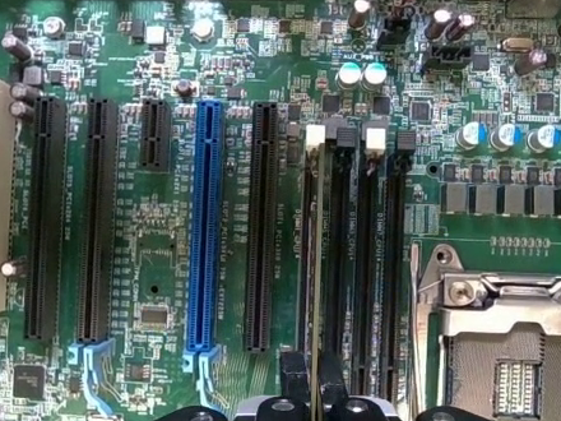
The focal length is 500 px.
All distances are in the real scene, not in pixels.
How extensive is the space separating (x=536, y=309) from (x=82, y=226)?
6.63 inches

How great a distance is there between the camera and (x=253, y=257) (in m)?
0.181

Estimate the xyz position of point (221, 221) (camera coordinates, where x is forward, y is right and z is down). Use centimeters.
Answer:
(18.8, -2.2, 0.4)

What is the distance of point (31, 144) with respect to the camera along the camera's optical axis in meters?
0.191

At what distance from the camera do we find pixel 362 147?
0.186 meters

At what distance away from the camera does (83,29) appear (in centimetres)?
19.4

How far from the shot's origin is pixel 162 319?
0.187m

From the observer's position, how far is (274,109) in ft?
0.603

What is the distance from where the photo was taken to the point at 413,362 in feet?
0.585

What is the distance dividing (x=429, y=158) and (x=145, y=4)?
12.3 cm

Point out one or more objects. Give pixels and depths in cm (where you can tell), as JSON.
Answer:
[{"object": "CPU socket", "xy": [519, 361], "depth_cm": 18.2}, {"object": "ram", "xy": [315, 299]}]

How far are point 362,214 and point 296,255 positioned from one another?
0.094 ft

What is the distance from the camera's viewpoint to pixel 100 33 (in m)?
0.194

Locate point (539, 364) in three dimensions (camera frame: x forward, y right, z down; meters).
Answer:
(0.182, 0.094, 0.056)

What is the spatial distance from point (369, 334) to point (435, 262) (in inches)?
1.42
